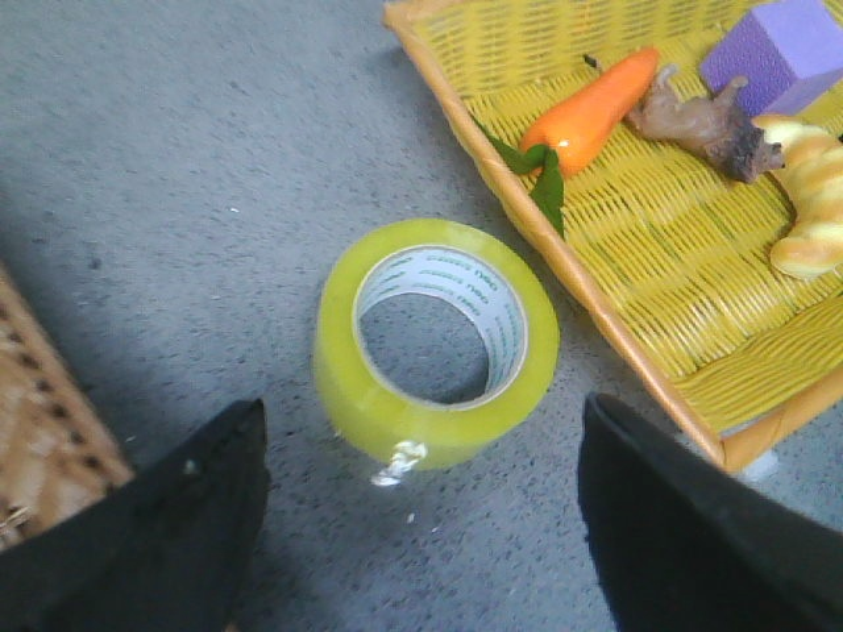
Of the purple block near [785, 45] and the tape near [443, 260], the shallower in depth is the tape.
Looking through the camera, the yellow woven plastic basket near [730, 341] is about 0.376 m away.
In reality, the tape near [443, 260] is 0.118 m wide.
